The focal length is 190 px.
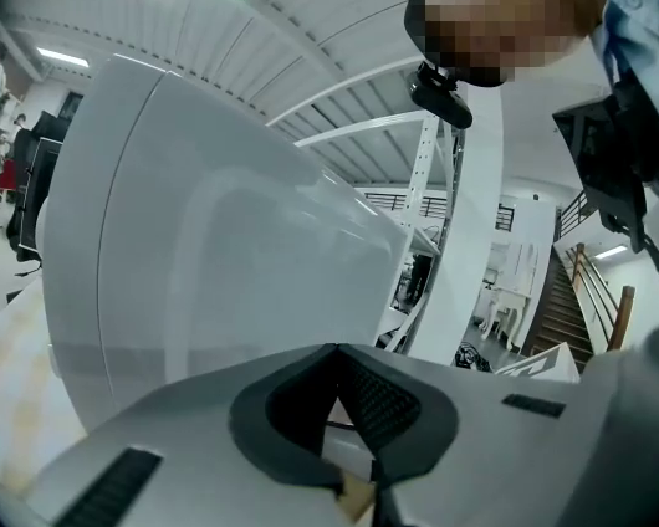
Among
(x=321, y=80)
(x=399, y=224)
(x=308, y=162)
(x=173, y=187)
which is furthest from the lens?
(x=321, y=80)

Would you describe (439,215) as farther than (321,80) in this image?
Yes

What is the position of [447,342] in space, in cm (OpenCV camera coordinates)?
(60.5, 41.7, 84.3)

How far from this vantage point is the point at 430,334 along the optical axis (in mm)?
836

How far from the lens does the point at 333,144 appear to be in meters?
0.95

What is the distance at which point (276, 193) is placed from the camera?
108 mm

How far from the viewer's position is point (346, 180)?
1.44 m

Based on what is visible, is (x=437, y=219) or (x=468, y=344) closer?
(x=468, y=344)

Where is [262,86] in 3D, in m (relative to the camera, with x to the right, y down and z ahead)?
(-0.990, -2.562, 2.009)

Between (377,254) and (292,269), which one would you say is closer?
(292,269)

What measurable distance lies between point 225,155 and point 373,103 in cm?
135.6

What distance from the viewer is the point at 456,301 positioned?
0.78 meters

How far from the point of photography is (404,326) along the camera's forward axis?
81.7cm

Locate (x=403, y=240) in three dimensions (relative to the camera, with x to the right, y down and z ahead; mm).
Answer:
(92, -28, 222)

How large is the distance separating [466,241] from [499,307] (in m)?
2.11

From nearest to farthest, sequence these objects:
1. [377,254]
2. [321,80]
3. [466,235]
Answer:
[377,254], [466,235], [321,80]

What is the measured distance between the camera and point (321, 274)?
0.15 meters

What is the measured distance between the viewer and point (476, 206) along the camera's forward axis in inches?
29.12

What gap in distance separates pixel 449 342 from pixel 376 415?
3.394 ft

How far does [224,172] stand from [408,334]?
1.07m

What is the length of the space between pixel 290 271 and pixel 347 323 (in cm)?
9.2

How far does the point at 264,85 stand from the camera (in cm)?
198.5

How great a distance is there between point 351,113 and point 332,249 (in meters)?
1.45
